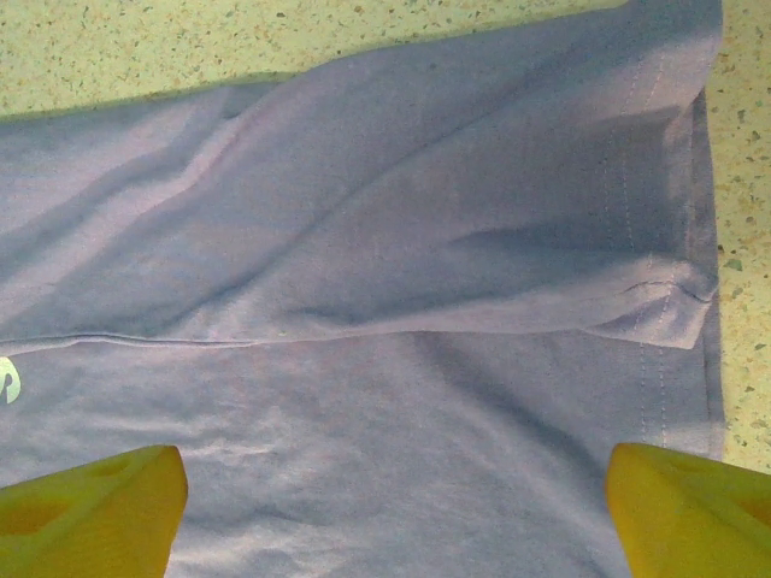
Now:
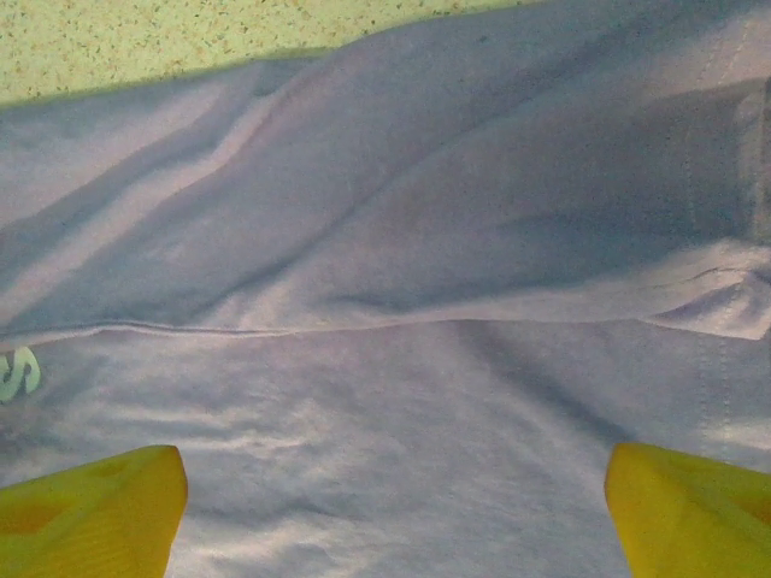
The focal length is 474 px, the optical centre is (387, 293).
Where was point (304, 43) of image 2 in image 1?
[268, 69]
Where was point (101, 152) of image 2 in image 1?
[79, 171]
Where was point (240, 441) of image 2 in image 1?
[210, 449]
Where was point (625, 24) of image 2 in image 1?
[564, 52]
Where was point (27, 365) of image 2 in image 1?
[8, 376]
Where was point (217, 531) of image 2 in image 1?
[188, 537]
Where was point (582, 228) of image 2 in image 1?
[527, 243]
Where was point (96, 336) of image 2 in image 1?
[74, 348]
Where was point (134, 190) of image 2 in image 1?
[109, 208]
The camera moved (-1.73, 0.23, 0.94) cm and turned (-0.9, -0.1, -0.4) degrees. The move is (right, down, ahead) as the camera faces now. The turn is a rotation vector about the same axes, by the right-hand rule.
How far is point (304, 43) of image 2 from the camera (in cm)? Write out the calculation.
Same point in image 1: (268, 69)
Lens distortion: small
With the camera's turn undone = (268, 69) rotated by (0.9, 0.1, 0.4) degrees = (270, 59)
Parallax in x = 270 - 304 = -34 px
Pixels from centre = 270 - 387 = -117 px
Depth = (focal length × move right - pixels from centre × move ahead) / parallax = (474 × (-1.73) - (-117) × 0.94) / (-34) = (-820.02 - (-109.98)) / (-34) = -710.04 / (-34) = 20.9 cm
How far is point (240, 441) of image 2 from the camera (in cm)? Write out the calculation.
Same point in image 1: (210, 449)
Lens distortion: small
With the camera's turn undone = (210, 449) rotated by (0.9, 0.1, 0.4) degrees = (211, 439)
Parallax in x = 211 - 240 = -29 px
Pixels from centre = 211 - 387 = -176 px
Depth = (focal length × move right - pixels from centre × move ahead) / parallax = (474 × (-1.73) - (-176) × 0.94) / (-29) = (-820.02 - (-165.44)) / (-29) = -654.58 / (-29) = 22.6 cm
